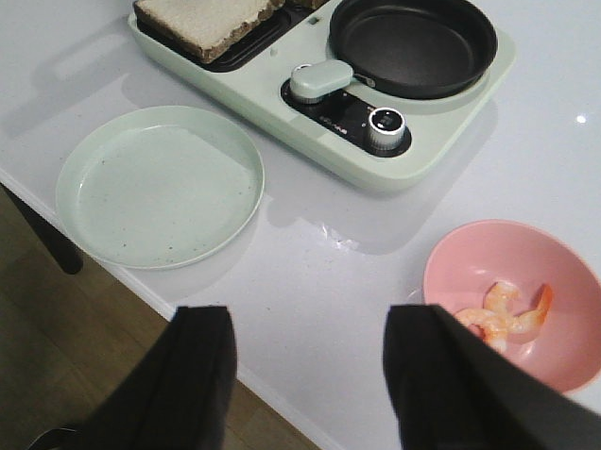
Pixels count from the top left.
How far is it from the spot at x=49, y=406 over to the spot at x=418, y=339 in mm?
1197 mm

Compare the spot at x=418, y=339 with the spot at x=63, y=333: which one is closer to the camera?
The spot at x=418, y=339

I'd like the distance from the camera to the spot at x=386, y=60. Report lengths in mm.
473 mm

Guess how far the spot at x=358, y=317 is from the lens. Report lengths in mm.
387 mm

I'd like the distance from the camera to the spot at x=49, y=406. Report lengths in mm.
1065 mm

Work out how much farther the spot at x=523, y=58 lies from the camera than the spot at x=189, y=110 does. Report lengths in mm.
97 mm

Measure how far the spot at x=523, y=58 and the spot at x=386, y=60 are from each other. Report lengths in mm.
212 mm

